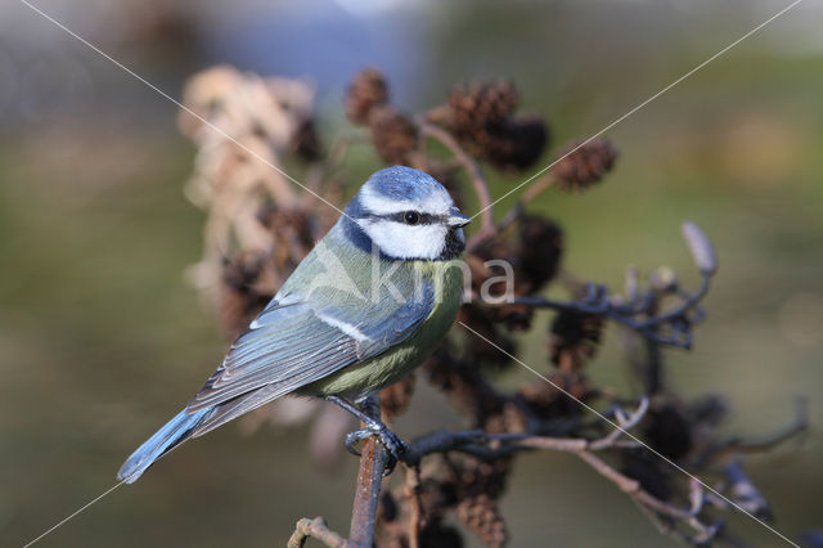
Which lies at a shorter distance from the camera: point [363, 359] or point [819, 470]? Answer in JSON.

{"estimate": "point [363, 359]"}

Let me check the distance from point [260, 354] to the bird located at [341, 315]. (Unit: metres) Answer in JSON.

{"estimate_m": 0.022}

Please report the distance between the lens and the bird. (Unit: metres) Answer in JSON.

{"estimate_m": 0.320}

